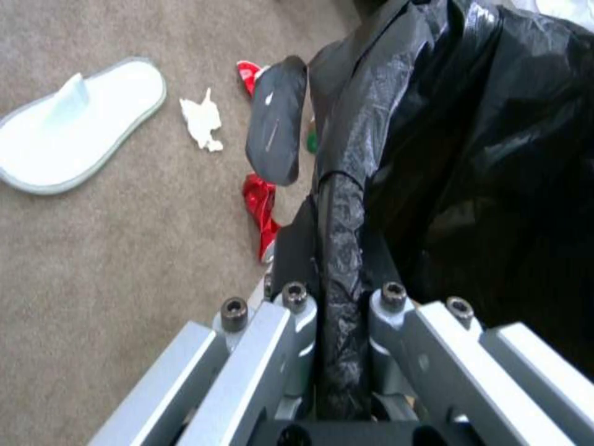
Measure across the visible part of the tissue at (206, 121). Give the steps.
Physical size ≈ 6.8 cm
Edges: (187, 128), (220, 117)
Apparent size = sqrt((220 - 187)^2 + (128 - 117)^2) = 35 px
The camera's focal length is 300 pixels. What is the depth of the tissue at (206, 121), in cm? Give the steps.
Depth = focal length * physical size / apparent size = 300 * 6.8 / 35 = 58.3 cm
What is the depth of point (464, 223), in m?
0.192
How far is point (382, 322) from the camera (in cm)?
8.7
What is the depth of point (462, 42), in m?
0.139
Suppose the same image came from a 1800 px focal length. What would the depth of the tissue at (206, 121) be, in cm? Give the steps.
Depth = focal length * physical size / apparent size = 1800 * 6.8 / 35 = 349.7 cm
